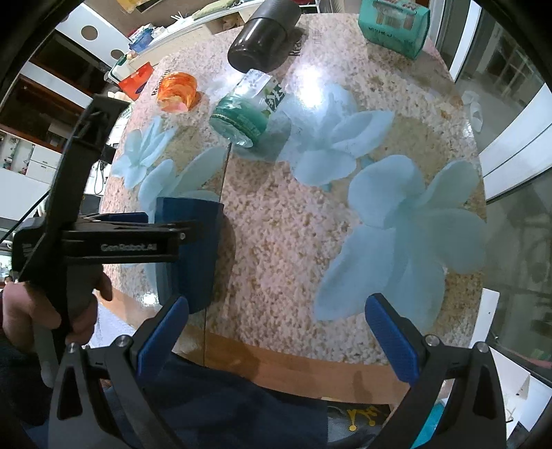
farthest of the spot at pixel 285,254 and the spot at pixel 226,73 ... the spot at pixel 226,73
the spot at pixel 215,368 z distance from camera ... 22.6 centimetres
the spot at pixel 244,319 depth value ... 22.2 centimetres
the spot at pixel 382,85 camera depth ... 20.5 centimetres
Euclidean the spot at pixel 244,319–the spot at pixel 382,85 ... 34.4 centimetres
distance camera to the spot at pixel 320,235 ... 21.0 centimetres
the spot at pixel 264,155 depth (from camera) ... 23.7 centimetres
